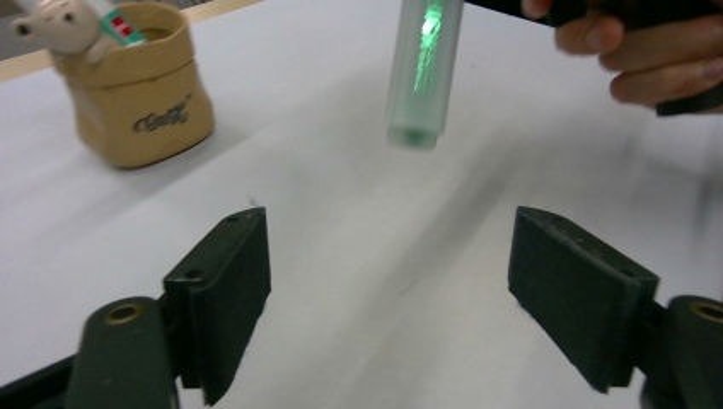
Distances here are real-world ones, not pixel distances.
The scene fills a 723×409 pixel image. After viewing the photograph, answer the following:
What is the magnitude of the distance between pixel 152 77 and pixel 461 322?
217mm

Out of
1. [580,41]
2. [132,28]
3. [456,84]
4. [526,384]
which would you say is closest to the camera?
[526,384]

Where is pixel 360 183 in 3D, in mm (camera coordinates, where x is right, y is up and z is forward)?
(-1, 14, 246)

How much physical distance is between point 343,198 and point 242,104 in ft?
0.442

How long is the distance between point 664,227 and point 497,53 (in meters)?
0.243

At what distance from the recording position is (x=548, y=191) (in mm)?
250

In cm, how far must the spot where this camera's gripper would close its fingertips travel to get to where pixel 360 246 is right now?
10.0

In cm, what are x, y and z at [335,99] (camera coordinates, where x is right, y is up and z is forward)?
(-2.3, 9.0, 31.5)

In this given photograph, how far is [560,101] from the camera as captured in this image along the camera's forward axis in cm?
33.2

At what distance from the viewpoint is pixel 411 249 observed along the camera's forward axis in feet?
0.692

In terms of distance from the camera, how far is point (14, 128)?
0.269 meters

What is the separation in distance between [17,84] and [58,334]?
0.261 metres

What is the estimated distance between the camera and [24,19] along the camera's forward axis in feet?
0.567

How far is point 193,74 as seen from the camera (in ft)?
0.771

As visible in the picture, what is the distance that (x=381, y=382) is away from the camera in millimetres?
161

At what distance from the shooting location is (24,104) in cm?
28.9

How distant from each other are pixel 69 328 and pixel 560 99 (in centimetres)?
38.7

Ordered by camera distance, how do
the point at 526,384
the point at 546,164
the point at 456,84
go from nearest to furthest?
1. the point at 526,384
2. the point at 546,164
3. the point at 456,84

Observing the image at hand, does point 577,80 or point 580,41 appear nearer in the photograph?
point 580,41

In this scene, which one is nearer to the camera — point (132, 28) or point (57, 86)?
point (132, 28)

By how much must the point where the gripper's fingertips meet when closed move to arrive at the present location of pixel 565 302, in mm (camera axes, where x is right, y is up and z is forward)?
(36, -14, -32)

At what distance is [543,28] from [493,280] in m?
0.387

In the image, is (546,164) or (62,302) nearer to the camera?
(62,302)

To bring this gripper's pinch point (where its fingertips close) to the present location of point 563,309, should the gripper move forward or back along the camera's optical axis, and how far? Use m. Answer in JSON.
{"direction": "back", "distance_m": 0.031}

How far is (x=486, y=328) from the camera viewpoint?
0.593ft

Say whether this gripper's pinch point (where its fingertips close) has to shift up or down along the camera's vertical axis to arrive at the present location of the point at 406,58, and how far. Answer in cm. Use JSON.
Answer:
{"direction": "up", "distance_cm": 6.6}

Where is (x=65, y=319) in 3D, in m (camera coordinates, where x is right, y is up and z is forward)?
(-0.140, -0.054, 0.173)
